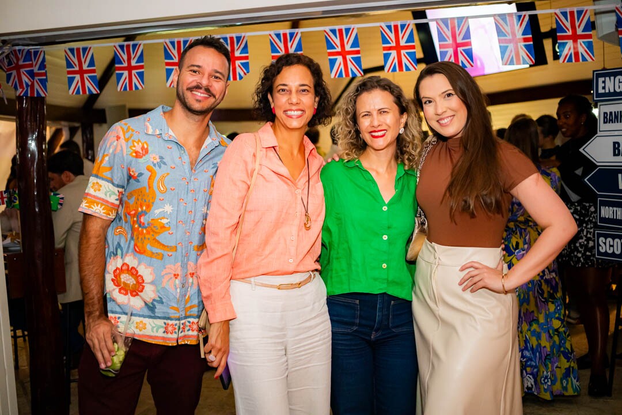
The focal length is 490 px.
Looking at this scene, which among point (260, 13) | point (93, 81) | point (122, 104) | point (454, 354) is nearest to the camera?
point (454, 354)

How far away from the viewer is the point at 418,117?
8.53 ft

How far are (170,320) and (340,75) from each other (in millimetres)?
2049

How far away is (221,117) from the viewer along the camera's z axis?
21.7 ft

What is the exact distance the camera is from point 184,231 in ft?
7.10

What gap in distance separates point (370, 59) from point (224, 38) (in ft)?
11.9

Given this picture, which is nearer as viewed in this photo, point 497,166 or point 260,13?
point 497,166

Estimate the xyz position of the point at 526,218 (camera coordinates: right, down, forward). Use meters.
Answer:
(1.63, 0.09, 3.71)

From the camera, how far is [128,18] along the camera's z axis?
9.34 feet

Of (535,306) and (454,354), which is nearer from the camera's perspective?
(454,354)

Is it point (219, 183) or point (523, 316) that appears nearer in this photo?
point (219, 183)

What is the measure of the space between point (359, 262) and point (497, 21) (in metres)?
1.93

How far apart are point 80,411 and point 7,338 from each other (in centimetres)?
124

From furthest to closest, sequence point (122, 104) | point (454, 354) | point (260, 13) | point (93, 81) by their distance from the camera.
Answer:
point (122, 104) > point (93, 81) > point (260, 13) > point (454, 354)

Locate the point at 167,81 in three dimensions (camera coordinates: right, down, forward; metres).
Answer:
(-0.93, -0.82, 3.19)

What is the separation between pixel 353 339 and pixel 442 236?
623 mm

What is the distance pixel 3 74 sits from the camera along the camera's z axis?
404 centimetres

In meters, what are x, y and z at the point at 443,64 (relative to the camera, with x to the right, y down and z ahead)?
(0.59, -0.64, 2.18)

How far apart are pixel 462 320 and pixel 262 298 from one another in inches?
33.7

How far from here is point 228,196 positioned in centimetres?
203

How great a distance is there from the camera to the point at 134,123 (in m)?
2.19

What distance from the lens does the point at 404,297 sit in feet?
7.50

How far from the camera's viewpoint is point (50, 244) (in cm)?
356
